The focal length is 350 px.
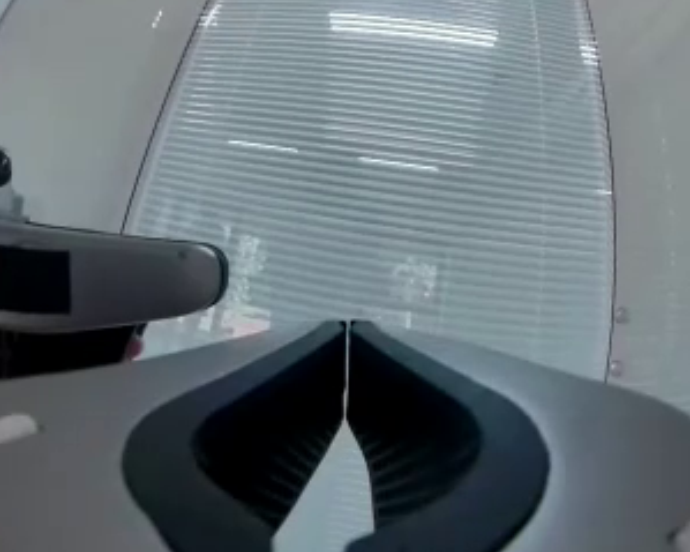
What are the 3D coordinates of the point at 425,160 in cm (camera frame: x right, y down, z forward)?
(18.0, -24.5, 72.4)

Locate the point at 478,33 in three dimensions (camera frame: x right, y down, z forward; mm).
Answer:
(356, -595, 707)

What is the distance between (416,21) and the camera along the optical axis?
28.29 inches

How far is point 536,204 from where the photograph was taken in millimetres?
708

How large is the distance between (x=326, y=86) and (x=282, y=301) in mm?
504

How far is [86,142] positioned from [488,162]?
106.1 cm

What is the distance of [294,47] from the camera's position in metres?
0.743

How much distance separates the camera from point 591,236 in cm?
70.2

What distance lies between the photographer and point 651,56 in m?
0.664

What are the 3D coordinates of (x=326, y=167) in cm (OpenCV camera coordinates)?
(-4.1, -23.5, 74.2)

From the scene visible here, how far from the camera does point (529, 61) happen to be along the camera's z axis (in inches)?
27.50

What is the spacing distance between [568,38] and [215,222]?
103.3 cm

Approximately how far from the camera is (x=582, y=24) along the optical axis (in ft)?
2.224

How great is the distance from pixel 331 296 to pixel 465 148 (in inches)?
17.11

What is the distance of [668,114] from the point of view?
2.205ft

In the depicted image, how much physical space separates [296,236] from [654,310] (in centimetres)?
84.3

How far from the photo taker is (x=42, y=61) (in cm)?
82.2

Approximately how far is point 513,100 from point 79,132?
3.888 ft
